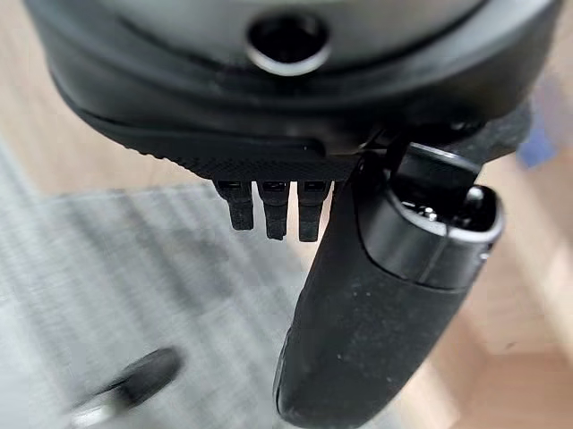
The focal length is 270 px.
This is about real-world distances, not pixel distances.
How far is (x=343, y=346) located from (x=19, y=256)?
0.64 metres

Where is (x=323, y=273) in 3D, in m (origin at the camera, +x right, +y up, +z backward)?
(0.006, -0.012, -0.067)

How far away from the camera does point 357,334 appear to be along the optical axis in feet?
0.21

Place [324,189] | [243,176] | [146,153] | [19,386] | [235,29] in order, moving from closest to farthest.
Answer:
[235,29] < [146,153] < [243,176] < [324,189] < [19,386]

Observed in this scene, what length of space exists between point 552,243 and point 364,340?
1.241 ft

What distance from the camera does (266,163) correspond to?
0.252 ft

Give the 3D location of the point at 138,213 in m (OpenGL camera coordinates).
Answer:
(-0.331, 0.026, -0.562)

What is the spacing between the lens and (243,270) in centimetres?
60.6

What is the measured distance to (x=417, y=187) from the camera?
0.184 feet

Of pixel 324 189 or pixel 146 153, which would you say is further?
pixel 324 189

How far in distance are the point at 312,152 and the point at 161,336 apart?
0.56 metres

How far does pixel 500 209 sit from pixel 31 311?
642 mm

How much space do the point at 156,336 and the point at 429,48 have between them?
59.2 cm

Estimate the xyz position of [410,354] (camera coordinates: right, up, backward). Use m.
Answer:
(0.027, -0.031, -0.066)

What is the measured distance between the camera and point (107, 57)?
44 millimetres

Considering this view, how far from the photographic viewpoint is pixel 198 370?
51.5 centimetres

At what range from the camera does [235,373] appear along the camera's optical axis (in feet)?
1.76

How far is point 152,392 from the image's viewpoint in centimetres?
47.7

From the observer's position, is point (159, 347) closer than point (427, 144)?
No

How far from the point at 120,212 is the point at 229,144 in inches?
23.58

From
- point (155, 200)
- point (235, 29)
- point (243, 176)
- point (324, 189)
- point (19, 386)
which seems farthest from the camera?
point (155, 200)

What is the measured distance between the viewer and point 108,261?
516 mm

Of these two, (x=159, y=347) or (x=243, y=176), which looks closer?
(x=243, y=176)
